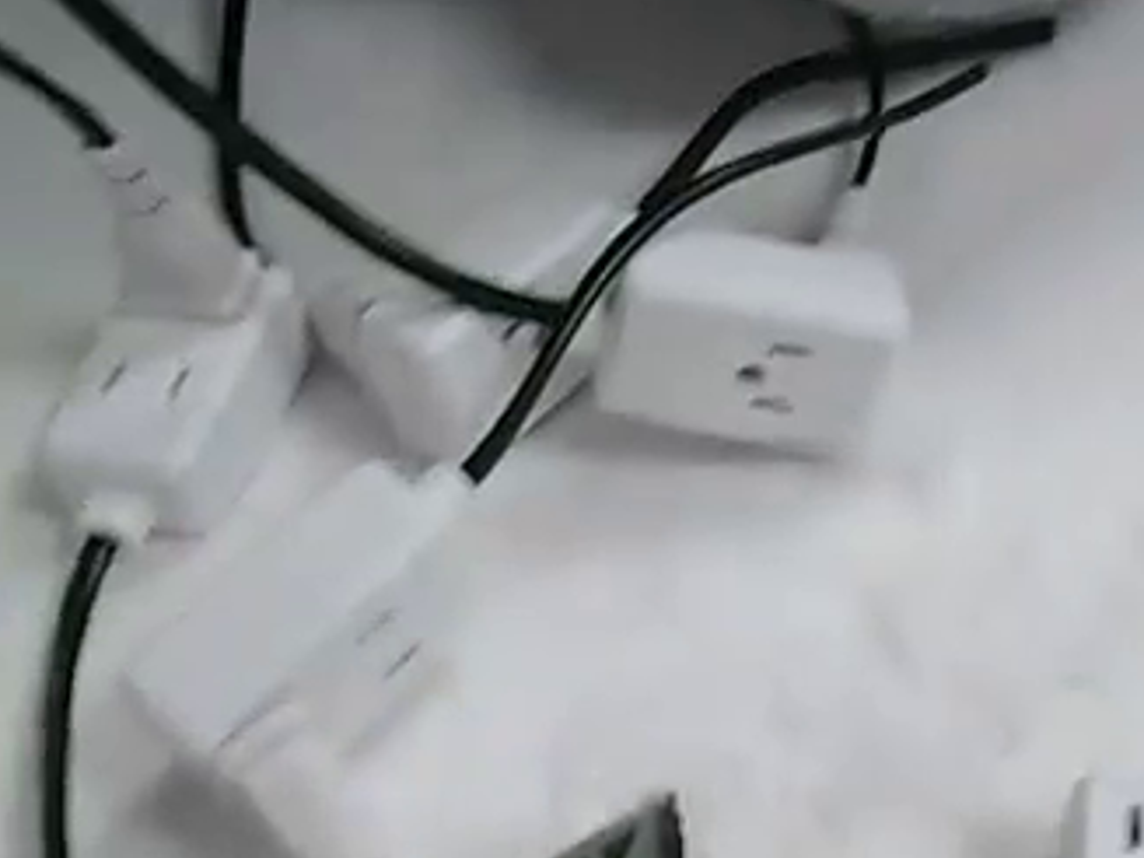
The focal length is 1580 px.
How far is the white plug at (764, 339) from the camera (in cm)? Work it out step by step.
Physical size ≈ 4.8 cm
Opposite edges: (614, 318), (898, 359)
Size in pixels = √((898 - 614)² + (359 - 318)²) = 287 px
Distance from the camera = focal length × physical size / size in pixels = 1580 × 4.8 / 287 = 26.4 cm
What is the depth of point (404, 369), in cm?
26.9
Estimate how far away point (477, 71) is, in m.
0.36
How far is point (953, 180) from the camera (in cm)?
33.2
